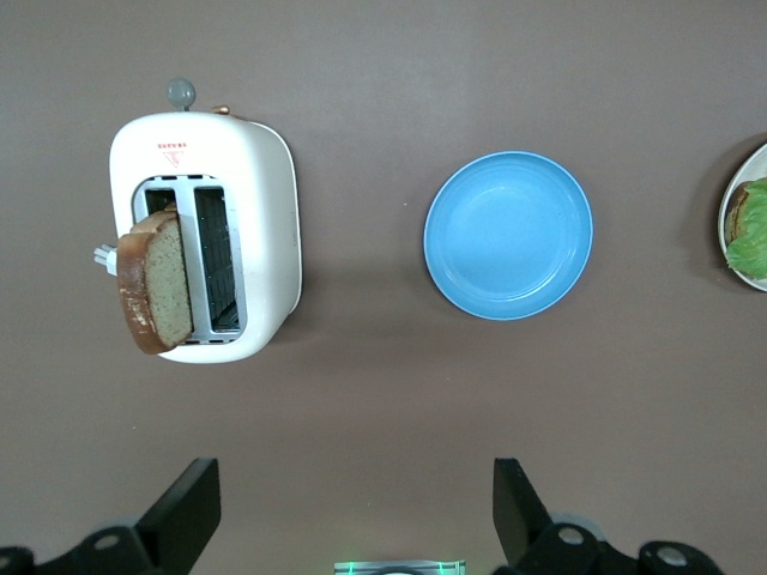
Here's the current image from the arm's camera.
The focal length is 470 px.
[request] If I'm looking through this camera, how far away is the blue plate seen at [511, 235], in centimetres? Answer in a sentence.
[reply] I'd say 56.0 centimetres.
[request] Tell me if the blue plate seen at [511, 235] would slide into a 9 centimetres opening without touching the sides. True or false?
[reply] false
[request] which is deeper the white toaster seen at [258, 240] or the beige plate seen at [724, 225]
Answer in a sentence.
[reply] The farther one is the beige plate.
[request] How far is the browned bread slice seen at [156, 280] from where the picture was taken, in centimetres? Answer in a sentence.
[reply] The camera is 35.5 centimetres from the browned bread slice seen at [156, 280].
